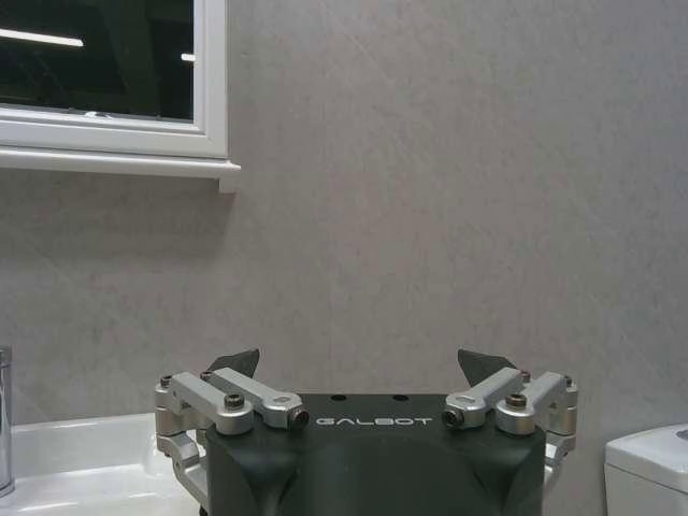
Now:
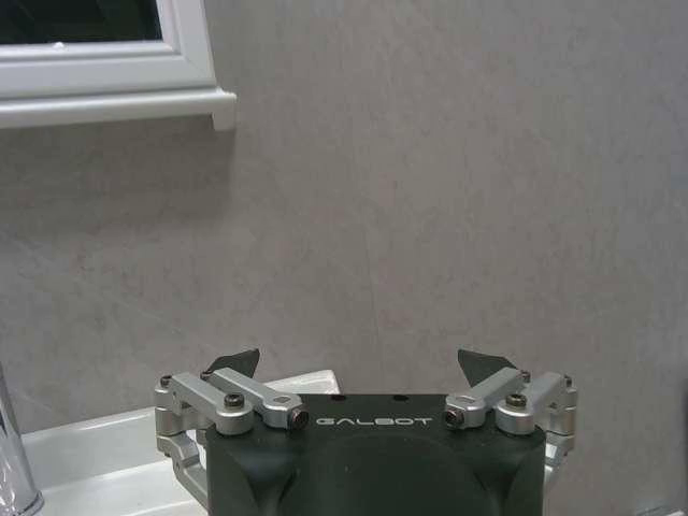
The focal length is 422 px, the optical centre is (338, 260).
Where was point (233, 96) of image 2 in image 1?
[239, 167]
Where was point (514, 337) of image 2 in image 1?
[450, 392]
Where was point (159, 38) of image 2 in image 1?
[191, 121]
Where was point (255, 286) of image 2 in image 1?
[232, 320]
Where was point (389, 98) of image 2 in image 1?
[359, 184]
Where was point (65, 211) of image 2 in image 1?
[88, 239]
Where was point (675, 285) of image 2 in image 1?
[591, 364]
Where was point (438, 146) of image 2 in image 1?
[395, 225]
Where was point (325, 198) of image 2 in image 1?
[299, 255]
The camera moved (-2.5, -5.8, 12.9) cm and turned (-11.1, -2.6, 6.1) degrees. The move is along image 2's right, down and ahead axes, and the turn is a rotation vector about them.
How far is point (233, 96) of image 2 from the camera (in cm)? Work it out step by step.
Same point in image 1: (239, 167)
Lens distortion: small
Corrected for the turn = (239, 167) rotated by (11.1, 2.6, -6.1) degrees = (239, 89)
Disparity in y = 89 − 96 = -7 px, too small to triangulate
Estimated depth ≈ 45.9 cm
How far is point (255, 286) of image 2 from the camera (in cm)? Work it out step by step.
Same point in image 1: (232, 320)
Lens distortion: small
Corrected for the turn = (232, 320) rotated by (11.1, 2.6, -6.1) degrees = (256, 247)
Disparity in y = 247 − 286 = -39 px
Pixels from centre = 247 − 260 = -13 px
Depth = (focal length × move down − pixels from centre × move ahead) / disparity = (422 × (-5.8) − (-13) × 12.9) / (-39) = (-2447.6 − (-167.7)) / (-39) = -2279.9 / (-39) = 58.5 cm
